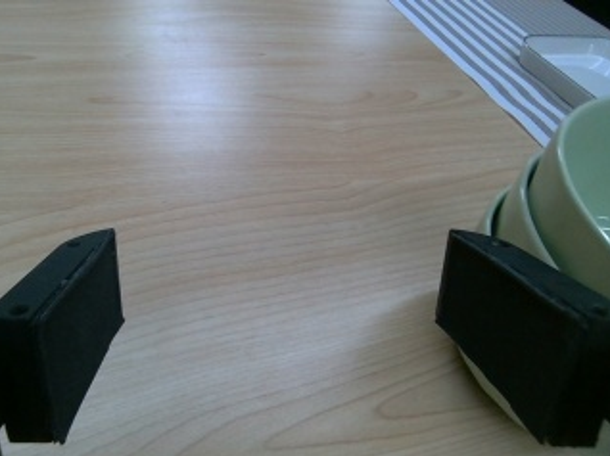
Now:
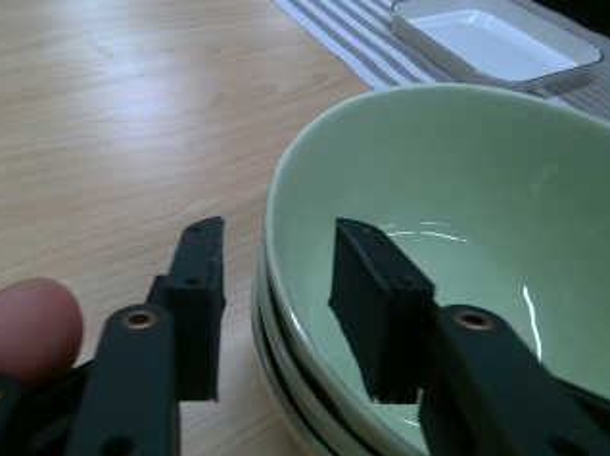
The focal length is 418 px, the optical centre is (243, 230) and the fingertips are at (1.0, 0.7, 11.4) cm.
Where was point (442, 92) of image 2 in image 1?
out of view
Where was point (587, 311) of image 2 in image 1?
out of view
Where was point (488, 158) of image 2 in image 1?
out of view
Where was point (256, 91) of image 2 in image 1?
[399, 94]
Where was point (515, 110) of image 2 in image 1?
out of view
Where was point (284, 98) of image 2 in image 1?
[424, 106]
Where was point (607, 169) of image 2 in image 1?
out of view
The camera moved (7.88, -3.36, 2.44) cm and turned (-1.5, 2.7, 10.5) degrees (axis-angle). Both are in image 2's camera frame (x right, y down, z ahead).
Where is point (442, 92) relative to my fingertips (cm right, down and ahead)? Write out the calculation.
Same point in image 1: out of view, so can't triangulate
Depth by eye ≈ 13.0 cm
Right of the camera = (x - centre x) × depth / focal length = (442 - 243) × 13.0 / 418 = 6.2 cm
Down from the camera = (y - centre y) × depth / focal length = (92 - 230) × 13.0 / 418 = -4.3 cm
From the fingertips = (right, down, depth) - fingertips = (6.2, -4.3, 13.0) - (1.0, 0.7, 11.4) = (5.2, -5.0, 1.6) cm
If I closed now, would that point be between the fingertips? no
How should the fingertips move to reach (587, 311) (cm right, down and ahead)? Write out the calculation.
Same point in image 1: out of view, so can't triangulate
Depth by eye ≈ 13.5 cm
Right of the camera ≈ 11.3 cm
Down from the camera ≈ 2.7 cm
From the fingertips = (right, down, depth) - fingertips = (11.3, 2.7, 13.5) - (1.0, 0.7, 11.4) = (10.3, 2.0, 2.1) cm
If I closed now, would that point be between the fingertips? no
